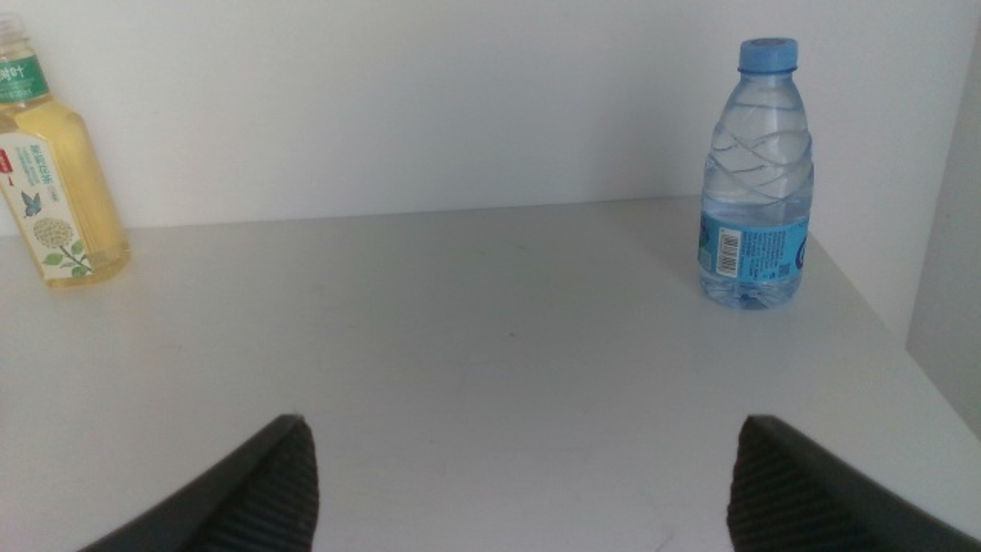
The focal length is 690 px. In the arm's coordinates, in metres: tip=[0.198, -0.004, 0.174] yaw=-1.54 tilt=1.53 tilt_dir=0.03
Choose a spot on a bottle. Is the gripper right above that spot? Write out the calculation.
Bottle: at (757, 189)
Spot straight below the gripper: below the picture
Gap right in the picture ≈ 0.146 m
Gap up in the picture ≈ 0.302 m
Picture right, in the arm's axes = (cos(yaw), sin(yaw)) = (cos(-1.54), sin(-1.54)) = (0.031, -1.000)
Picture up, in the arm's axes = (-sin(yaw), cos(yaw)) = (1.000, 0.031)
Move = gap right × picture right + gap up × picture up = 0.146 × (0.031, -1.000) + 0.302 × (1.000, 0.031) = (0.307, -0.137) m
New position = tip + move = (0.198, -0.004) + (0.307, -0.137) = (0.505, -0.141) m
Length of the move = √(0.307² + (-0.137)²) = 0.336 m
Lined up (within 0.02 m)? 0.336 ≥ 0.02, so no
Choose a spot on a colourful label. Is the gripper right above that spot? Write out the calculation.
Colourful label: at (751, 253)
Spot straight below the gripper: below the picture
Gap right in the picture ≈ 0.143 m
Gap up in the picture ≈ 0.299 m
Picture right, in the arm's axes = (cos(yaw), sin(yaw)) = (cos(-1.54), sin(-1.54)) = (0.031, -1.000)
Picture up, in the arm's axes = (-sin(yaw), cos(yaw)) = (1.000, 0.031)
Move = gap right × picture right + gap up × picture up = 0.143 × (0.031, -1.000) + 0.299 × (1.000, 0.031) = (0.303, -0.134) m
New position = tip + move = (0.198, -0.004) + (0.303, -0.134) = (0.501, -0.138) m
Length of the move = √(0.303² + (-0.134)²) = 0.331 m
Lined up (within 0.02 m)? 0.331 ≥ 0.02, so no
